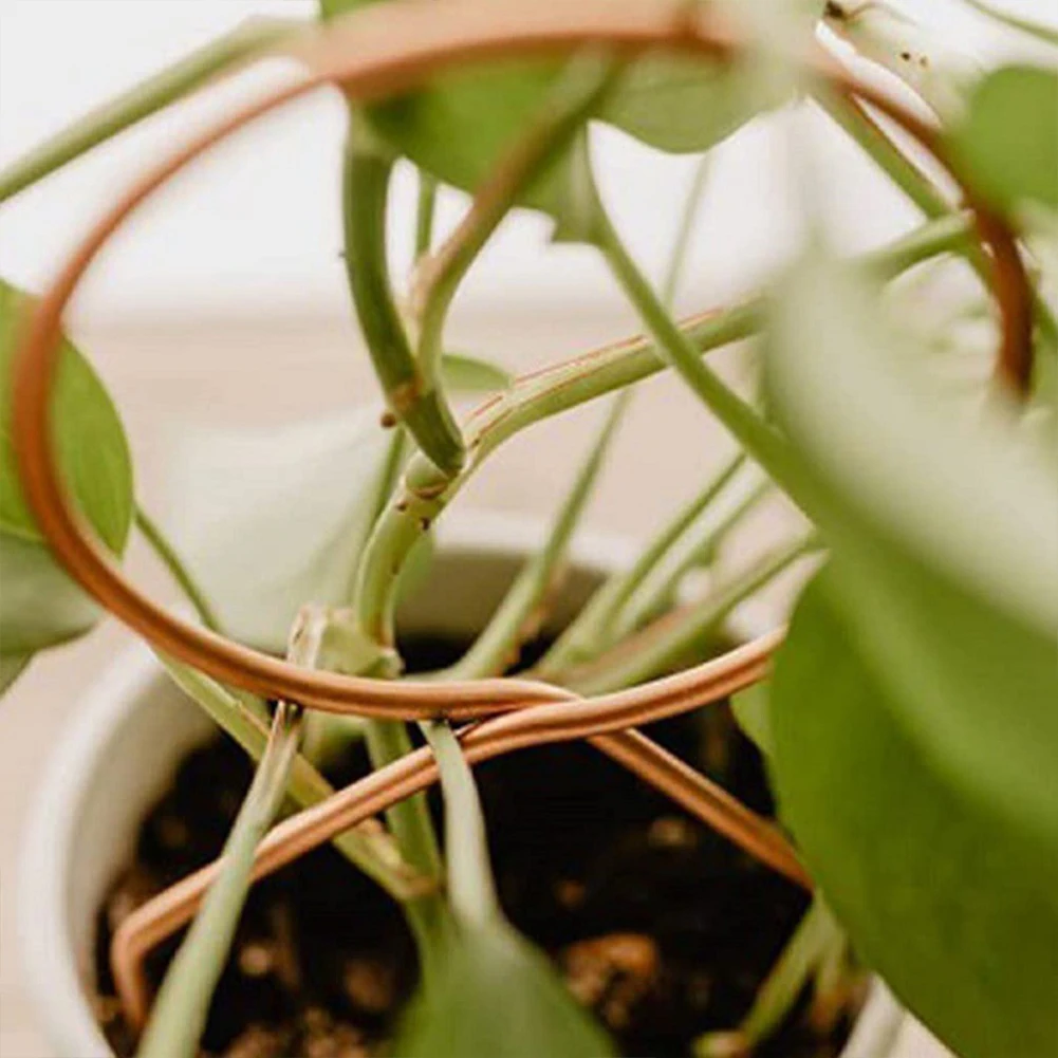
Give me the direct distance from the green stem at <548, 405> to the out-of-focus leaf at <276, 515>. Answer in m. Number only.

0.101

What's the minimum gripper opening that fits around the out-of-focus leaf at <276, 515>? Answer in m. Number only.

0.040

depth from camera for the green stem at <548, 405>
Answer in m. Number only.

0.434

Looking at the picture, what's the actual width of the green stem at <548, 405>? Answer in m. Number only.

0.006

